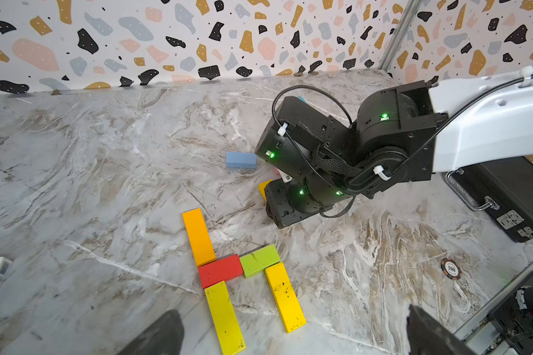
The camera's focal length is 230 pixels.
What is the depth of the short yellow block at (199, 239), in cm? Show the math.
Actual span: about 8.8 cm
Opposite edges: (191, 210), (206, 263)
Span in pixels = sqrt((206 - 191)^2 + (263 - 210)^2) = 55 px
Depth = focal length * actual span / span in pixels = 230 * 8.8 / 55 = 36.8 cm
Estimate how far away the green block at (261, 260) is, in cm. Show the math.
Actual span: about 5.8 cm
Opposite edges: (243, 268), (278, 253)
Span in pixels = sqrt((278 - 243)^2 + (268 - 253)^2) = 38 px
Depth = focal length * actual span / span in pixels = 230 * 5.8 / 38 = 35.1 cm
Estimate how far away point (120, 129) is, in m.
0.458
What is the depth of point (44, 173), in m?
0.378
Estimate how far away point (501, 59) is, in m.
0.620
